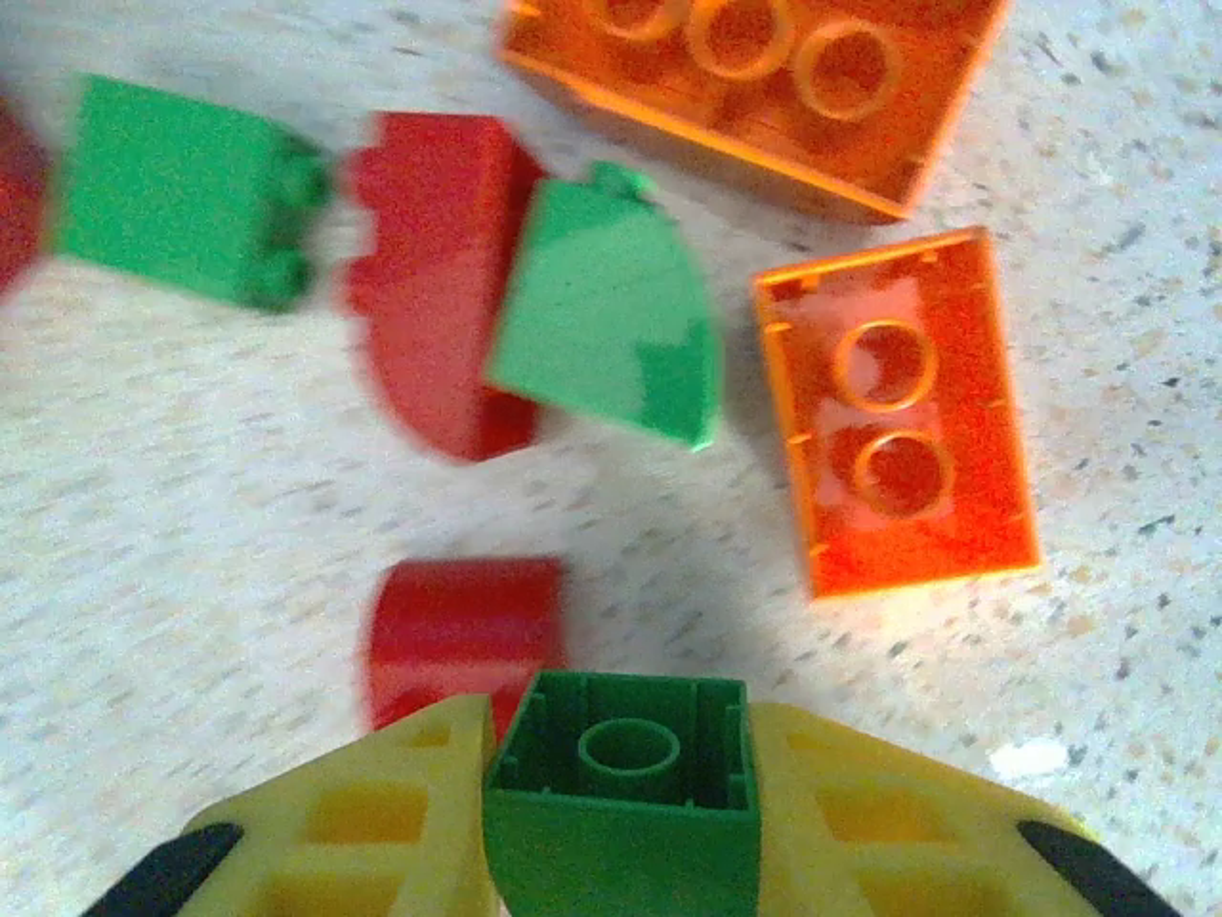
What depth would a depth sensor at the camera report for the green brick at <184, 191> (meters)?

0.125 m

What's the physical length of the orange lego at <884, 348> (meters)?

0.047 m

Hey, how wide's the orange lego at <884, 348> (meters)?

0.031 m

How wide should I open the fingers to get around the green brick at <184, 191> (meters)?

0.041 m

